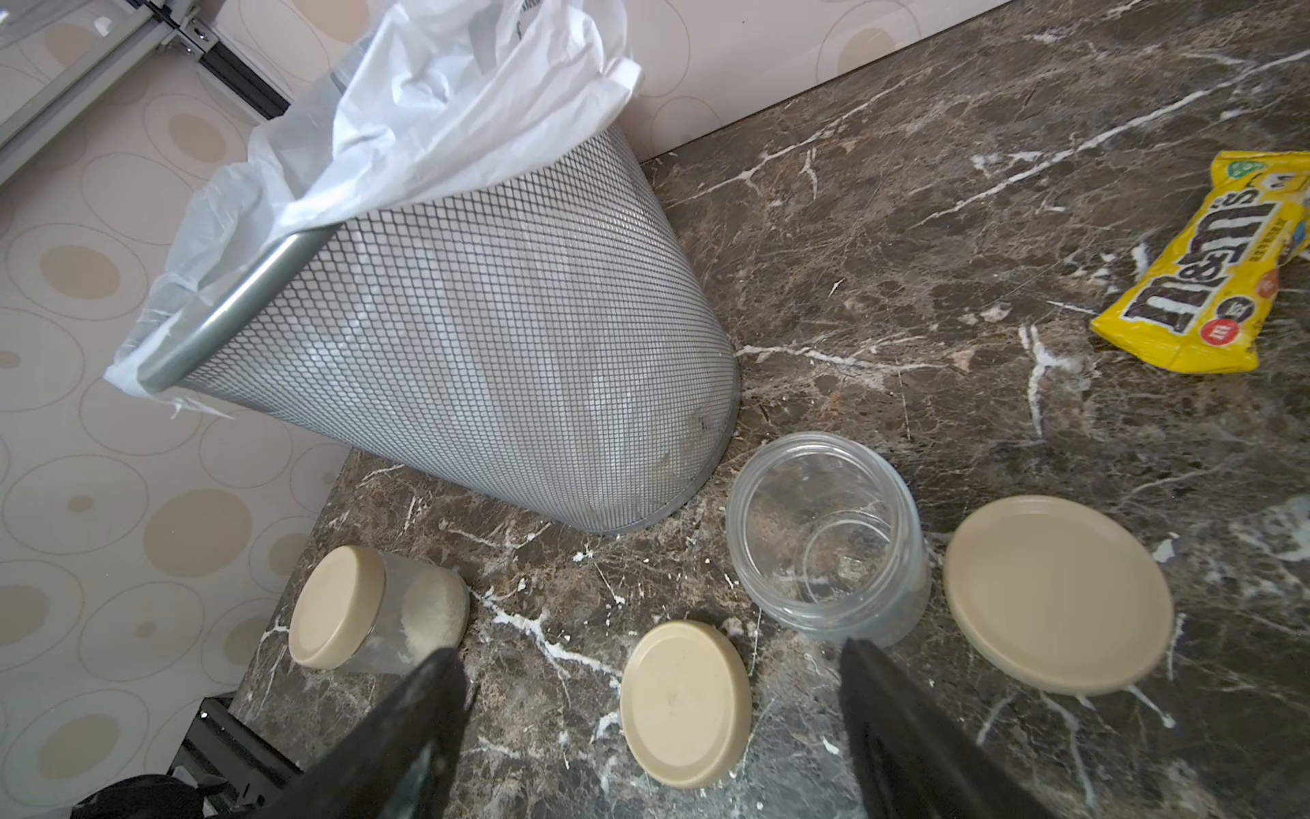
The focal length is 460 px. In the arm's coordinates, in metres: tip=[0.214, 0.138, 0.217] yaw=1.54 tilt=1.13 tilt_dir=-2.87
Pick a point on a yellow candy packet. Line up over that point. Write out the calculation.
Yellow candy packet: pixel (1189, 317)
Spot straight below the gripper: (858, 707)
Gap right in the picture ≈ 0.195 m
Gap up in the picture ≈ 0.155 m
Picture right, in the arm's axes = (cos(yaw), sin(yaw)) = (cos(1.54), sin(1.54)) = (0.031, 1.000)
Picture up, in the arm's axes = (-sin(yaw), cos(yaw)) = (-1.000, 0.031)
Move = gap right × picture right + gap up × picture up = 0.195 × (0.031, 1.000) + 0.155 × (-1.000, 0.031) = (-0.149, 0.200) m
New position = tip + move = (0.214, 0.138) + (-0.149, 0.200) = (0.065, 0.338) m
Length of the move = √((-0.149)² + 0.200²) = 0.249 m
Lined up before the move (within 0.02 m)? 0.249 ≥ 0.02, so no
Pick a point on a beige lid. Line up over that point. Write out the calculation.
Beige lid: pixel (338, 601)
Spot straight below the gripper: (858, 707)
Gap right in the picture ≈ -0.332 m
Gap up in the picture ≈ 0.060 m
Picture right, in the arm's axes = (cos(yaw), sin(yaw)) = (cos(1.54), sin(1.54)) = (0.031, 1.000)
Picture up, in the arm's axes = (-sin(yaw), cos(yaw)) = (-1.000, 0.031)
Move = gap right × picture right + gap up × picture up = -0.332 × (0.031, 1.000) + 0.060 × (-1.000, 0.031) = (-0.070, -0.330) m
New position = tip + move = (0.214, 0.138) + (-0.070, -0.330) = (0.144, -0.192) m
Length of the move = √((-0.070)² + (-0.330)²) = 0.337 m
Lined up before the move (within 0.02 m)? 0.337 ≥ 0.02, so no
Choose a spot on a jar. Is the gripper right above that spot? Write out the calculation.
Jar: pixel (379, 607)
Spot straight below the gripper: (858, 707)
Gap right in the picture ≈ -0.313 m
Gap up in the picture ≈ 0.058 m
Picture right, in the arm's axes = (cos(yaw), sin(yaw)) = (cos(1.54), sin(1.54)) = (0.031, 1.000)
Picture up, in the arm's axes = (-sin(yaw), cos(yaw)) = (-1.000, 0.031)
Move = gap right × picture right + gap up × picture up = -0.313 × (0.031, 1.000) + 0.058 × (-1.000, 0.031) = (-0.068, -0.311) m
New position = tip + move = (0.214, 0.138) + (-0.068, -0.311) = (0.146, -0.173) m
Length of the move = √((-0.068)² + (-0.311)²) = 0.318 m
Lined up (within 0.02 m)? 0.318 ≥ 0.02, so no
